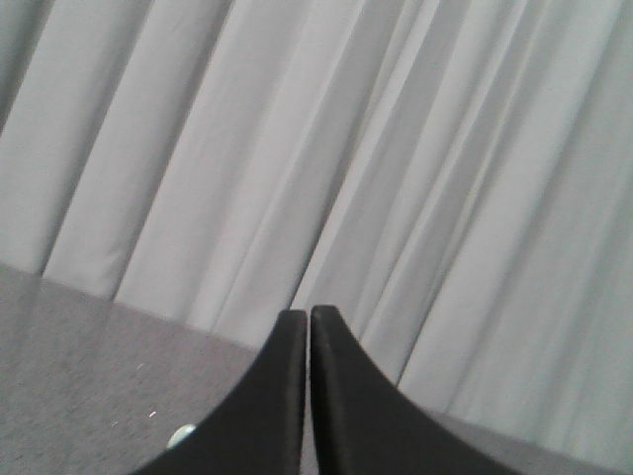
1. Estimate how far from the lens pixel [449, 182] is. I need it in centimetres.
Roughly 80.2 centimetres from the viewpoint.
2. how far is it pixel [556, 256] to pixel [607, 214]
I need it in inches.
4.5 inches
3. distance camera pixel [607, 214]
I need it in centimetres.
Looks like 85.8 centimetres.
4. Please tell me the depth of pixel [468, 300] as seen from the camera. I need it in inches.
Approximately 33.3 inches.
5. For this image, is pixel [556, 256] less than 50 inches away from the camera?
Yes.
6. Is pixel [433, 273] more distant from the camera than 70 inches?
No.
